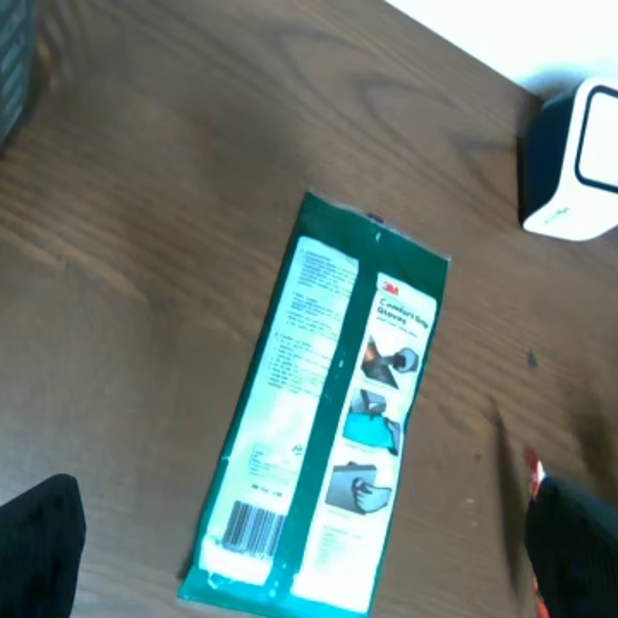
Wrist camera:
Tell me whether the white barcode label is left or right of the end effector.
left

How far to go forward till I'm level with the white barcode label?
approximately 0.193 m

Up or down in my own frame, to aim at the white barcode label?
down

